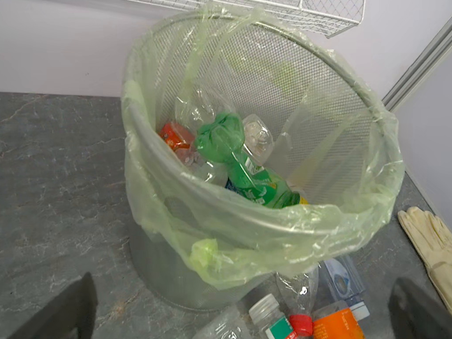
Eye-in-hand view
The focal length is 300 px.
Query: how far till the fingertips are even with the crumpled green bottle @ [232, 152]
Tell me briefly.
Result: 0.191 meters ahead.
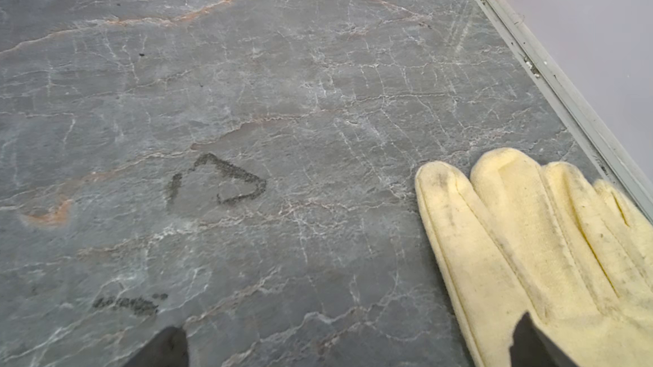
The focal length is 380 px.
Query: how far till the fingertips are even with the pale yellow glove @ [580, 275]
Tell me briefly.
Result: 0.071 meters ahead.
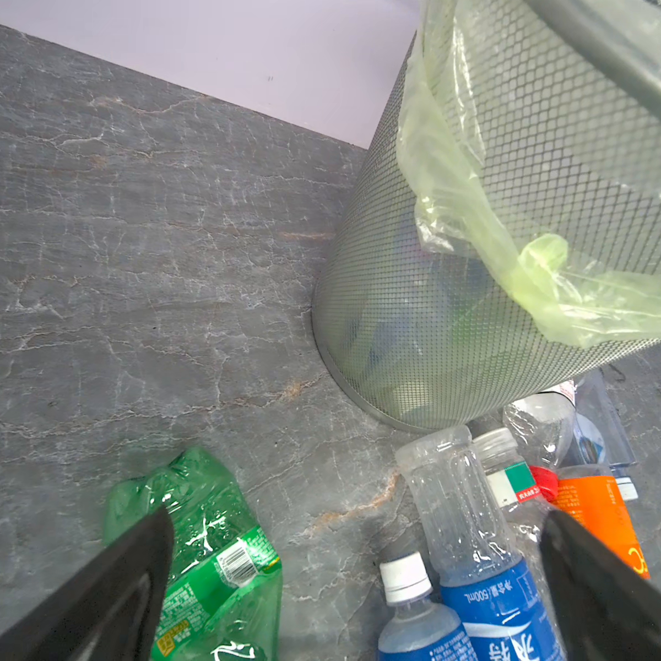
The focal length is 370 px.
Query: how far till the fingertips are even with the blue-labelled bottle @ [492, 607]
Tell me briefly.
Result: 0.079 meters ahead.
